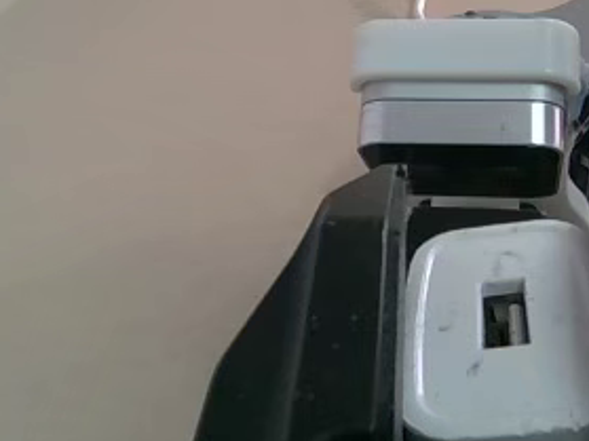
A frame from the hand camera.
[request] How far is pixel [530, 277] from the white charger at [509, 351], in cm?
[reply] 1.1 cm
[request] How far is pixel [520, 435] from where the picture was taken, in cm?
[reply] 7.2 cm
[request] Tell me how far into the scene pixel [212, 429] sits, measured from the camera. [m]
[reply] 0.066 m
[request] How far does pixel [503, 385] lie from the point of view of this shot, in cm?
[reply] 7.6 cm
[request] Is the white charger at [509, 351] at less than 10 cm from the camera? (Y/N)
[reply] Y
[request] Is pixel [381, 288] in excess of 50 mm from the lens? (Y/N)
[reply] Y
